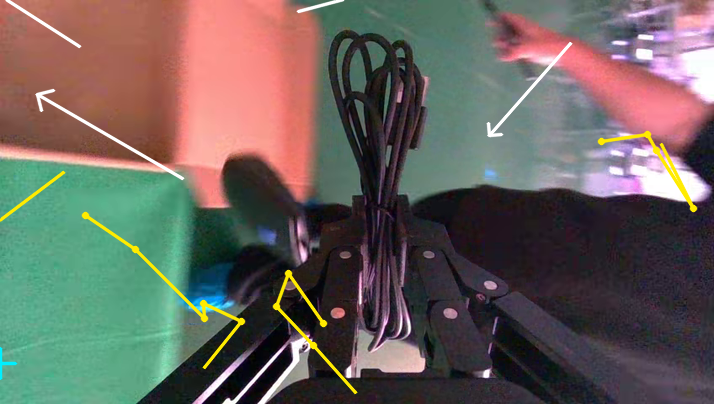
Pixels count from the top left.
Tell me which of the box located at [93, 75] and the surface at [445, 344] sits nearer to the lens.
surface at [445, 344]
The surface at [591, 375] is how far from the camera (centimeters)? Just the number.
7.3
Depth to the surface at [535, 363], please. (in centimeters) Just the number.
8.4
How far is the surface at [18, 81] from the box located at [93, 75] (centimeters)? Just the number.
5.4
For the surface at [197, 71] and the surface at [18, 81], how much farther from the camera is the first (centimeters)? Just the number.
9.6
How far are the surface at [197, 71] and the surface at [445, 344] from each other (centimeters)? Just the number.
41.8
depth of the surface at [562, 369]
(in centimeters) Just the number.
7.7
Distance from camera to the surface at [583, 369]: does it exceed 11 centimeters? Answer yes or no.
No
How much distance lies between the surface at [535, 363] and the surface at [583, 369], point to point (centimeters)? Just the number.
1.2
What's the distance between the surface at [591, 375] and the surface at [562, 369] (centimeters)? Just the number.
0.6
